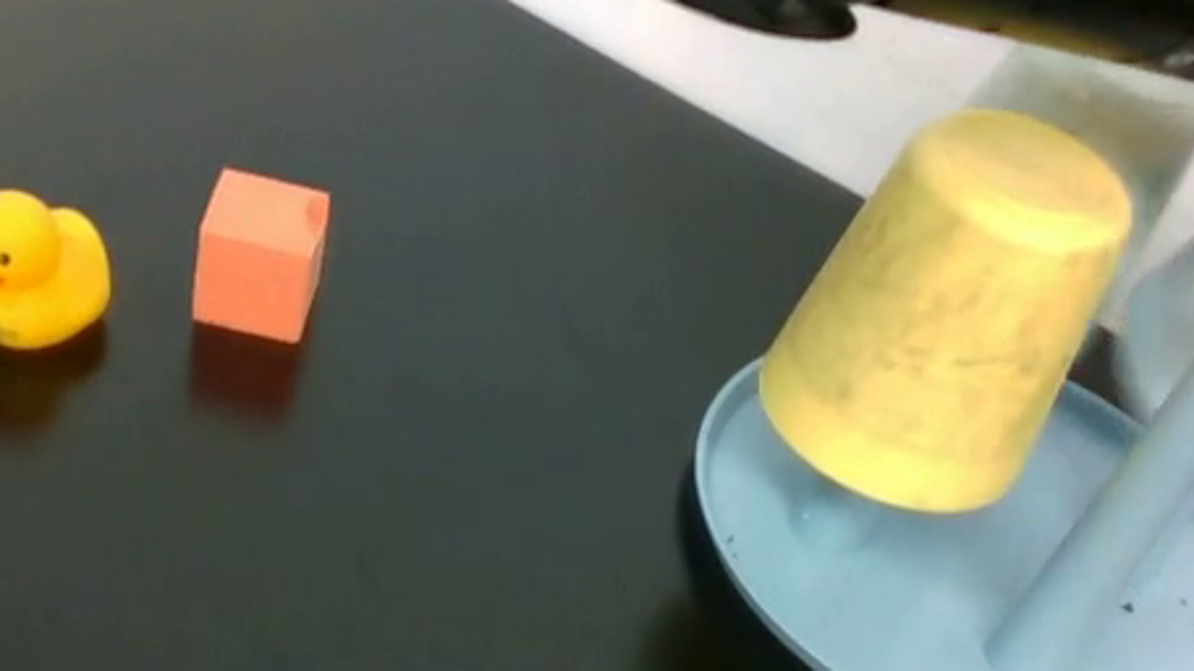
Between the orange cube at (263, 226) and the yellow duck, which would max() with key set to pixel x return, the yellow duck or the orange cube at (263, 226)? Answer: the orange cube
To get the orange cube at (263, 226) sliding away from the yellow duck, which side of it do I hit, left or right, camera view? Answer: left
